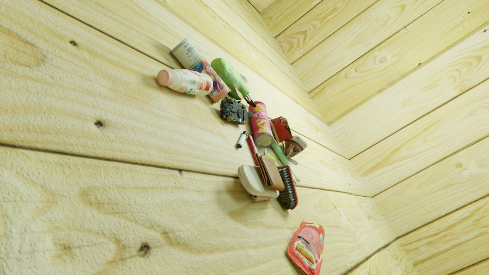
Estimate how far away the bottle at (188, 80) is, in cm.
97.3
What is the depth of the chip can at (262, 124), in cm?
131.7
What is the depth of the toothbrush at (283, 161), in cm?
138.5
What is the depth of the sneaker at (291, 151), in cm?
144.6
